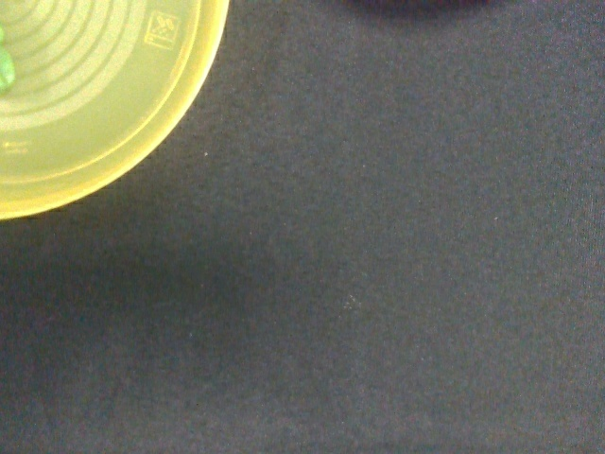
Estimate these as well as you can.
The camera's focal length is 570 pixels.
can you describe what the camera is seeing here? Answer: a dark, fabric-like surface fills most of the view. a round, see-through yellow plate or shallow dish is cut off at the top left, with a bit of something green on it. a dark purplish shape just peeks in at the top edge.
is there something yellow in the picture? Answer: yes, there is
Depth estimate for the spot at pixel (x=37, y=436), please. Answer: about 0.229 m
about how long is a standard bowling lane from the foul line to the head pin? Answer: it's 60 feet, or about 18.3 metres.
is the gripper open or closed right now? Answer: can't tell, no gripper in view
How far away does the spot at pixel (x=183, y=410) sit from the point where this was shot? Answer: about 0.228 m
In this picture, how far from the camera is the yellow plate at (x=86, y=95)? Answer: about 0.225 m
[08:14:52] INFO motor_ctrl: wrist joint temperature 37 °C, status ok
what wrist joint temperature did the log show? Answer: 37 °c
